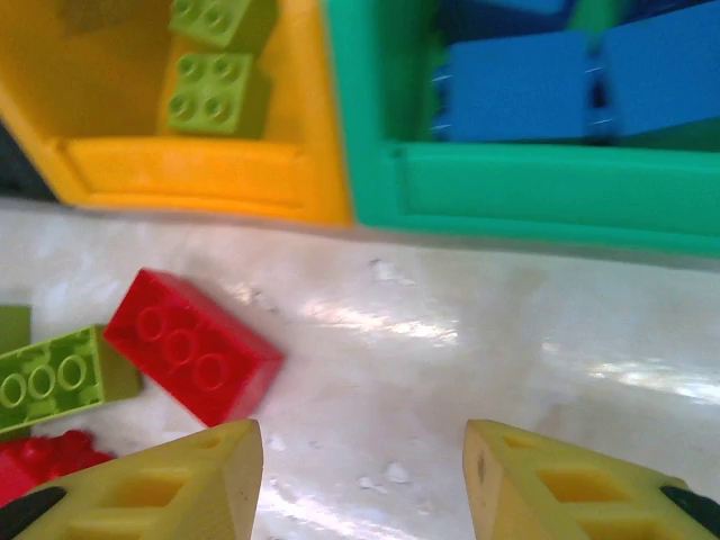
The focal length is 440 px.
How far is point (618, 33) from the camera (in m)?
0.12
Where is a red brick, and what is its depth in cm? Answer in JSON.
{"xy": [191, 347], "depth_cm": 16.2}
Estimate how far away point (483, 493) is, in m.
0.08
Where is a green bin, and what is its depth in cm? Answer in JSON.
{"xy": [530, 198], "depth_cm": 11.3}
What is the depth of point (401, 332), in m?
0.16
